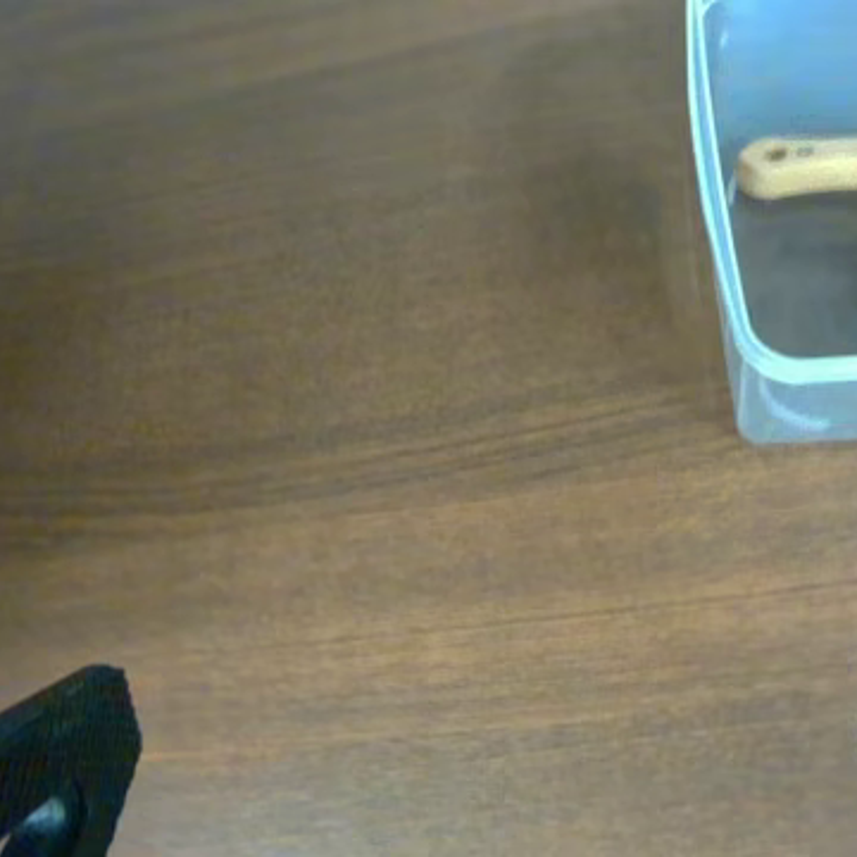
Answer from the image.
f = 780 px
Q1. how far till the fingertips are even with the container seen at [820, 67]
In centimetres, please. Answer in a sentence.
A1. Along the gripper's pointing direction, the container seen at [820, 67] lies ahead of the fingertips by 32.0 cm.

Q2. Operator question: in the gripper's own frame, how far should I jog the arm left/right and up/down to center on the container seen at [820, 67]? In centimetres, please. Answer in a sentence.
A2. The sideways and vertical offset from the gripper's axis to the container seen at [820, 67] is 14.4 cm right and 6.7 cm up.

